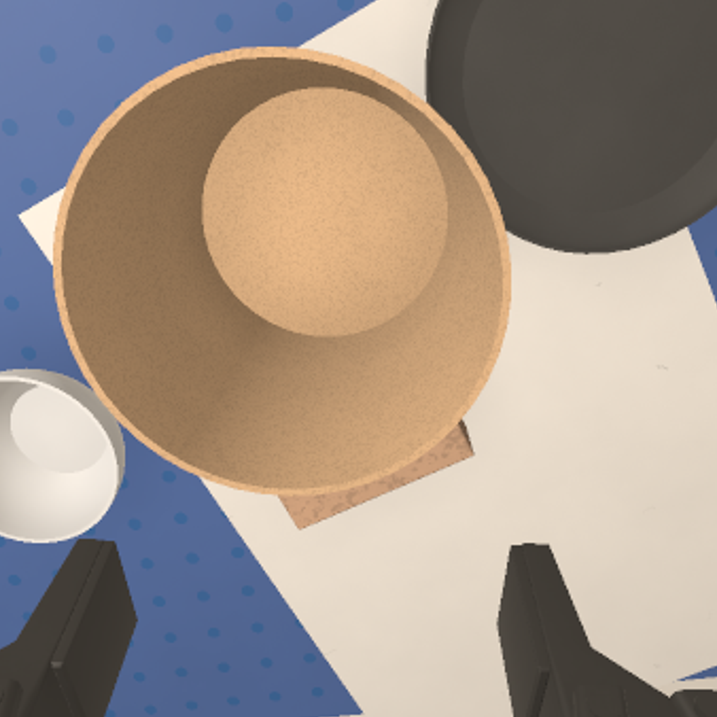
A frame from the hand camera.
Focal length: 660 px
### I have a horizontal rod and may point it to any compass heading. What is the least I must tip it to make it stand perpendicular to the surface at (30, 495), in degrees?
33

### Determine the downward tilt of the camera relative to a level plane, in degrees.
70

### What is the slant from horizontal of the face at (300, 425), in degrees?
90

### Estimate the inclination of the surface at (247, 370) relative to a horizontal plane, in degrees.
90

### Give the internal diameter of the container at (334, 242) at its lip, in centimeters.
11.6

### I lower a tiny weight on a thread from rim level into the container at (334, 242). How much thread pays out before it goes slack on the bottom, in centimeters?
14.4

